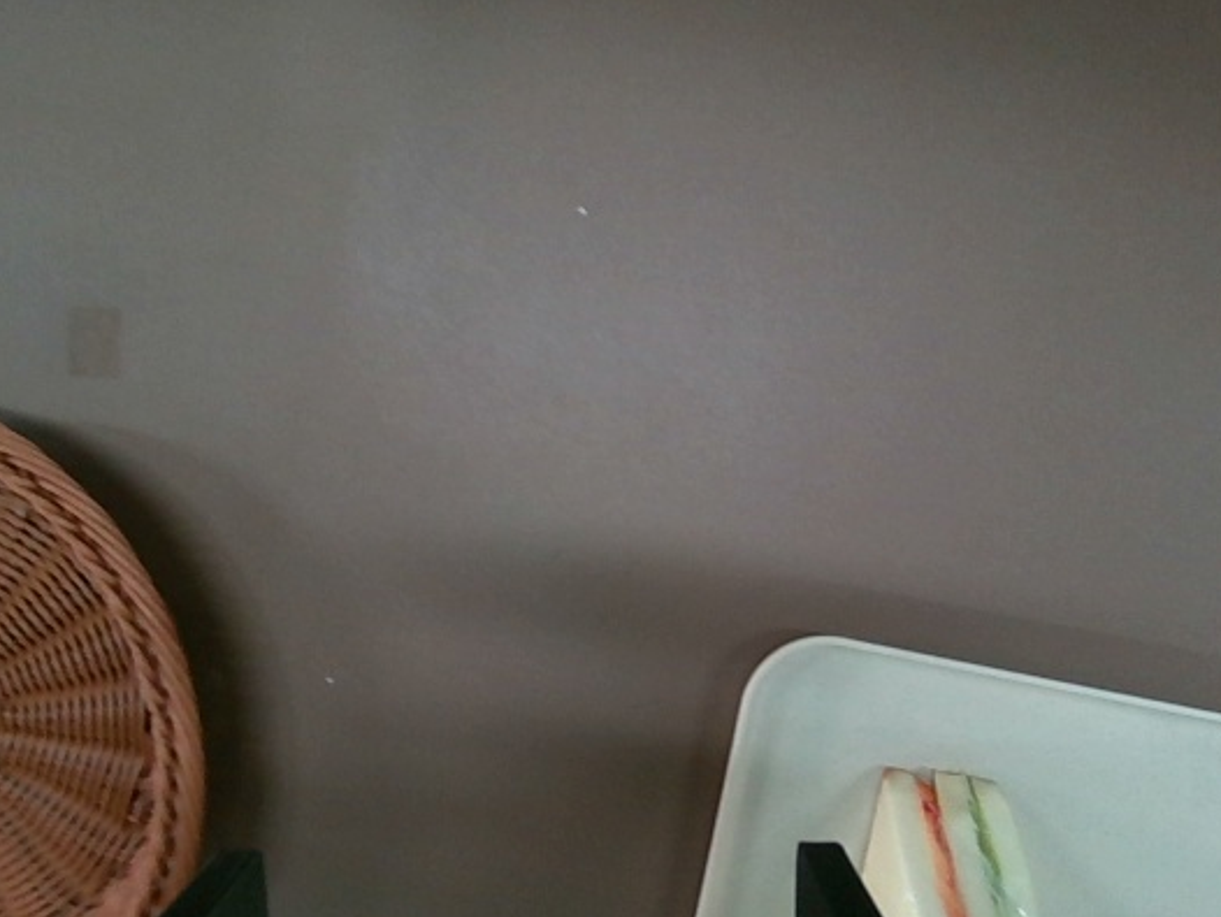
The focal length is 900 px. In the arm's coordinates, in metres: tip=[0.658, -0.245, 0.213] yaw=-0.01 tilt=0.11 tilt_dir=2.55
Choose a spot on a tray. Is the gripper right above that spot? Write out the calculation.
Tray: at (1171, 822)
Where the gripper would land: (606, 600)
Error right in the picture: about 0.225 m
Error up in the picture: about -0.087 m
Picture right, in the arm's axes = (cos(yaw), sin(yaw)) = (cos(-0.01), sin(-0.01)) = (1.000, -0.010)
Picture up, in the arm's axes = (-sin(yaw), cos(yaw)) = (0.010, 1.000)
Move = error right * picture right + error up * picture up = 0.225 * (1.000, -0.010) + (-0.087) * (0.010, 1.000) = (0.224, -0.089) m
New position = tip + move = (0.658, -0.245) + (0.224, -0.089) = (0.882, -0.334) m
Length of the move = sqrt(0.224^2 + (-0.089)^2) = 0.241 m
Lined up (within 0.02 m)? 0.241 >= 0.02, so no
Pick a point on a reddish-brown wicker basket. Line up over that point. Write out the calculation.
Reddish-brown wicker basket: at (24, 753)
Where the gripper would land: (606, 600)
Error right in the picture: about -0.252 m
Error up in the picture: about -0.066 m
Picture right, in the arm's axes = (cos(yaw), sin(yaw)) = (cos(-0.01), sin(-0.01)) = (1.000, -0.010)
Picture up, in the arm's axes = (-sin(yaw), cos(yaw)) = (0.010, 1.000)
Move = error right * picture right + error up * picture up = -0.252 * (1.000, -0.010) + (-0.066) * (0.010, 1.000) = (-0.253, -0.063) m
New position = tip + move = (0.658, -0.245) + (-0.253, -0.063) = (0.405, -0.308) m
Length of the move = sqrt((-0.253)^2 + (-0.063)^2) = 0.261 m
Lined up already (within 0.02 m)? 0.261 >= 0.02, so no
